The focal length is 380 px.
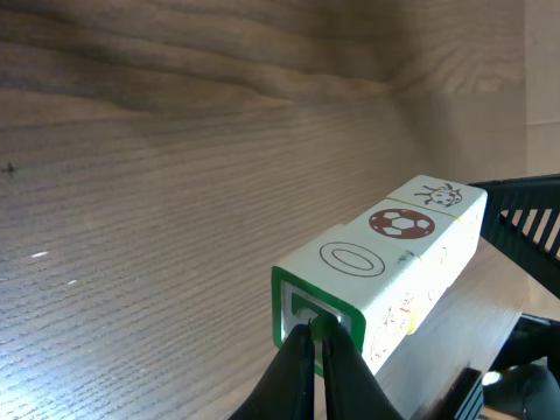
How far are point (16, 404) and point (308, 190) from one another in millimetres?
193

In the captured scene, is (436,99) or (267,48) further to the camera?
(436,99)

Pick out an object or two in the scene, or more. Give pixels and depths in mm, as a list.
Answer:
- ladybird (393, 274): 94 mm

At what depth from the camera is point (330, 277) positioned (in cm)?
9.5

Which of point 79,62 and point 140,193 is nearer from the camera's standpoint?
point 79,62

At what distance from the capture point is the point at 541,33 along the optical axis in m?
0.646

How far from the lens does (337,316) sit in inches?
3.53

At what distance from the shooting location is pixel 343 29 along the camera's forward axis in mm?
295

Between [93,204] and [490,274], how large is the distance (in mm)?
596

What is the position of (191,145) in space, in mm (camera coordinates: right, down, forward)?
(-47, -35, 211)

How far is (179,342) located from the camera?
0.693 feet

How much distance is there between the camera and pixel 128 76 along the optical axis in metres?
0.187

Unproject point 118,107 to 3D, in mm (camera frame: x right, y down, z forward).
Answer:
(-75, -48, 185)

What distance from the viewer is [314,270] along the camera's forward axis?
97 mm

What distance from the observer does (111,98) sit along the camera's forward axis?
0.182 m

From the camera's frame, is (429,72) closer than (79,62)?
No

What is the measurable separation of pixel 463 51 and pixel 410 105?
0.548 ft

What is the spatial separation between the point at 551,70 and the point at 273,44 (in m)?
0.663
